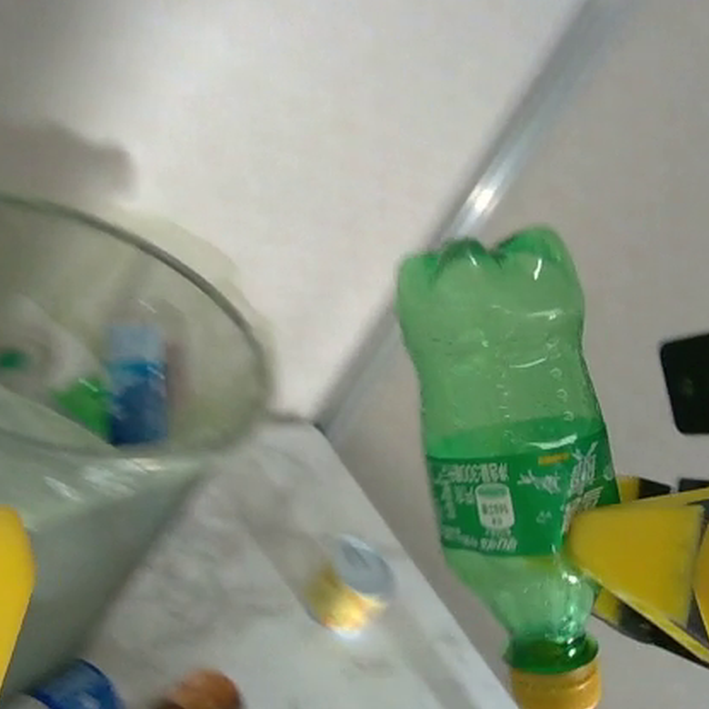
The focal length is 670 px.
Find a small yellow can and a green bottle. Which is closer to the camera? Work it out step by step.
Small yellow can: at (349, 591), depth: about 66.1 cm
Green bottle: at (516, 443), depth: about 20.7 cm
Compare the depths: 20.7 < 66.1
Answer: green bottle
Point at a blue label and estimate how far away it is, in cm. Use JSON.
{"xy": [82, 699], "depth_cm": 44.1}
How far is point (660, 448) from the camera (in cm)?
72.1
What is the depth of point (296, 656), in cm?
63.5
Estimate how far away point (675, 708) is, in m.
0.692
